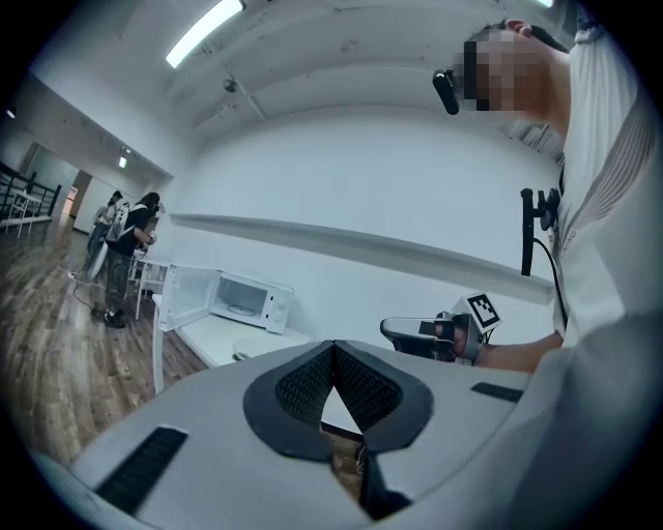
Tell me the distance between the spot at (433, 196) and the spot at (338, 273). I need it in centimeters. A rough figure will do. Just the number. 86
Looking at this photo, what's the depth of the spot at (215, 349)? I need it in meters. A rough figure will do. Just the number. 0.45
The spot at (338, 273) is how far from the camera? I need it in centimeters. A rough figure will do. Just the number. 110
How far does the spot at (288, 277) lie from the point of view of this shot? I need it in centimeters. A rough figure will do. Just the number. 120
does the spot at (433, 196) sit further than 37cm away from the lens yes
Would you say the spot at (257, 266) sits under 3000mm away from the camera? yes
